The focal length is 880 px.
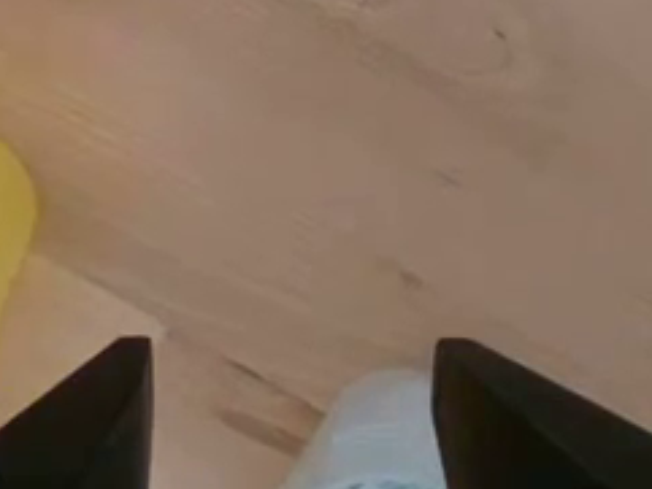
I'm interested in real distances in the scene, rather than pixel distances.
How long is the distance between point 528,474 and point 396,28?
0.148 meters

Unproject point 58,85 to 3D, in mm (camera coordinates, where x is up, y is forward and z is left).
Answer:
(42, 222, 70)

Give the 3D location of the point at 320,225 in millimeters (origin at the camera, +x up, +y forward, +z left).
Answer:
(5, 229, 2)

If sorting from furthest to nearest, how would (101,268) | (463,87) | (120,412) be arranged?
(101,268), (463,87), (120,412)

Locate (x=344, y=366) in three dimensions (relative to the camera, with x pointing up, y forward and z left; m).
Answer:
(-0.033, 0.240, -0.004)

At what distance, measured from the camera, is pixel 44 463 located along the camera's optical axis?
69 millimetres

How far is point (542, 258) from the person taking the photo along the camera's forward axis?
0.744 ft

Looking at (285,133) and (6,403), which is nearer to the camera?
(285,133)

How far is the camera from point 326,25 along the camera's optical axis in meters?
0.213

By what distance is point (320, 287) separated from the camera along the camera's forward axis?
9.22 inches

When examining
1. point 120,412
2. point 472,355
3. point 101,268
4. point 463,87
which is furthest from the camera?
point 101,268

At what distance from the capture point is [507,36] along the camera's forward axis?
8.31 inches

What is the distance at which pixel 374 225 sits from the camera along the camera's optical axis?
0.747 feet

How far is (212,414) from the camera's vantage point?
0.814 ft

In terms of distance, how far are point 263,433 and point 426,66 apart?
110mm

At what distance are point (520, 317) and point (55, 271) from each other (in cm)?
12.5

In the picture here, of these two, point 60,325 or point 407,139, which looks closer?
point 407,139

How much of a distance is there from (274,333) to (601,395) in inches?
3.38

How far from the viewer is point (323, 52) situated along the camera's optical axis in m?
0.215

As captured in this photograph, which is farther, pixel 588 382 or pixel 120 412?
pixel 588 382

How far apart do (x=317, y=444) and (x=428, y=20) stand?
114mm

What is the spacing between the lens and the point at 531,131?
218 mm

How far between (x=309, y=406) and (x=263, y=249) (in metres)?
0.047
